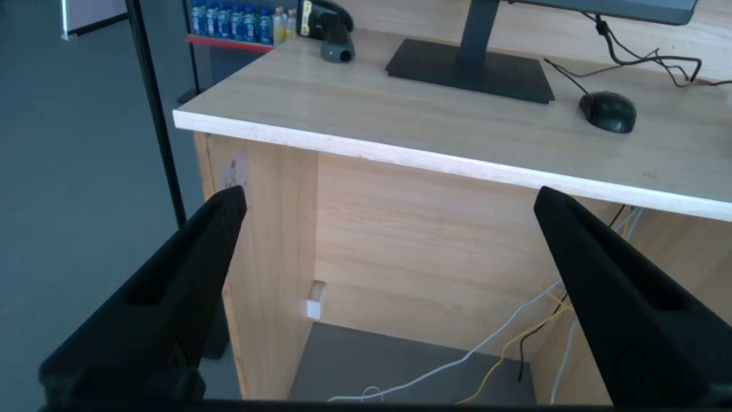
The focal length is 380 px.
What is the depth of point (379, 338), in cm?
118.6
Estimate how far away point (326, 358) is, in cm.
113.7
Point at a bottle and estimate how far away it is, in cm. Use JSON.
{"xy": [265, 18], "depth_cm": 133.9}
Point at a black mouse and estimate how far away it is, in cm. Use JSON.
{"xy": [609, 108], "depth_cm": 43.6}
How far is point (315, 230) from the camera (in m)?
0.983
